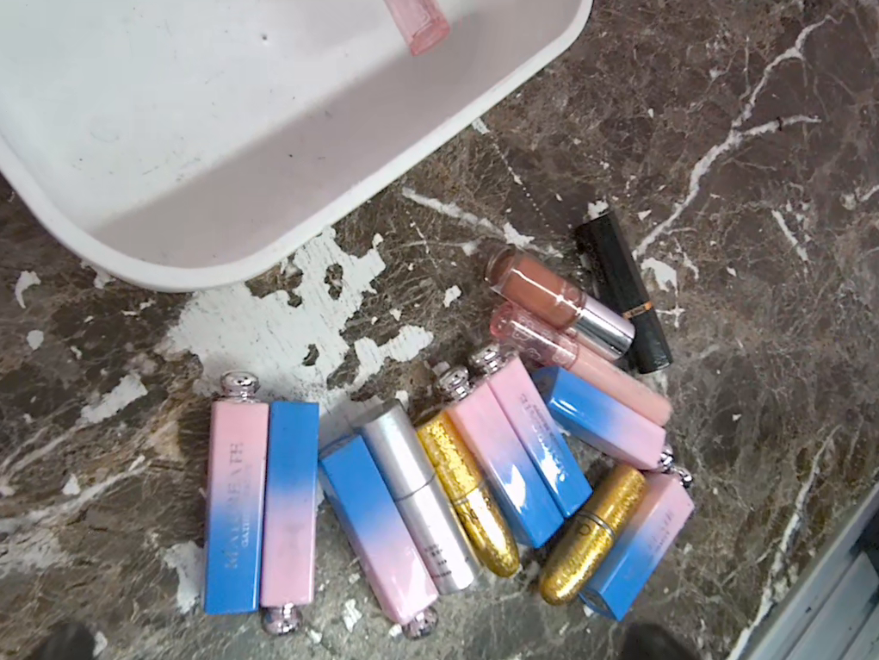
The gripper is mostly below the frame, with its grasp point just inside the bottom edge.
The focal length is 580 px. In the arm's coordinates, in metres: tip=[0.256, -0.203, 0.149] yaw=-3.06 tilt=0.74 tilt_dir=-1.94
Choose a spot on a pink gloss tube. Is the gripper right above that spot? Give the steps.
Pink gloss tube: at (517, 327)
Where the gripper would land: (235, 536)
Offset right in the picture ~ 0.131 m
Offset up in the picture ~ 0.080 m
Picture right, in the arm's axes = (cos(yaw), sin(yaw)) = (cos(-3.06), sin(-3.06)) = (-0.997, -0.082)
Picture up, in the arm's axes = (-sin(yaw), cos(yaw)) = (0.082, -0.997)
Move = offset right * picture right + offset up * picture up = 0.131 * (-0.997, -0.082) + 0.080 * (0.082, -0.997) = (-0.124, -0.091) m
Goal = tip + move = (0.256, -0.203) + (-0.124, -0.091) = (0.132, -0.294) m
Length of the move = sqrt((-0.124)**2 + (-0.091)**2) = 0.154 m
Lined up (within 0.02 m)? 0.154 >= 0.02, so no
